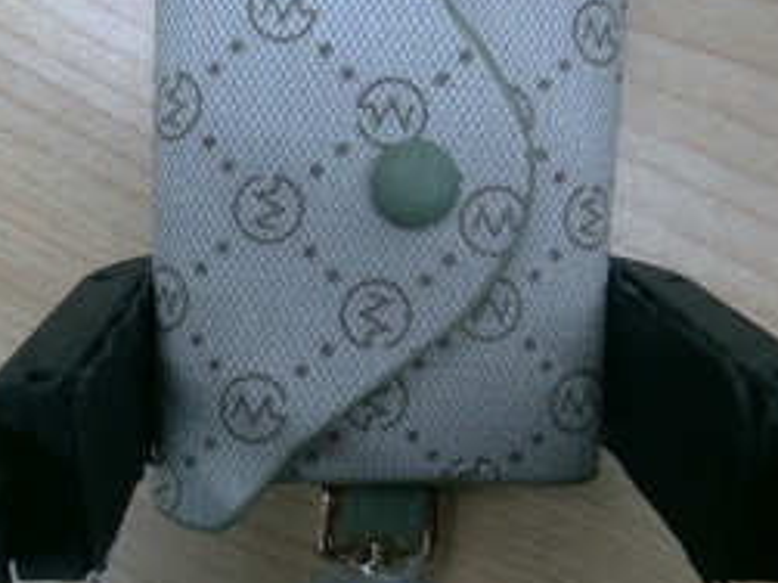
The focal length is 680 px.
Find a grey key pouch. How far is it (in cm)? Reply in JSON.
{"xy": [385, 181], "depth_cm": 7.0}
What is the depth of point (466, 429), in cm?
8.9
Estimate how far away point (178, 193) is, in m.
0.07
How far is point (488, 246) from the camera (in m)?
0.07
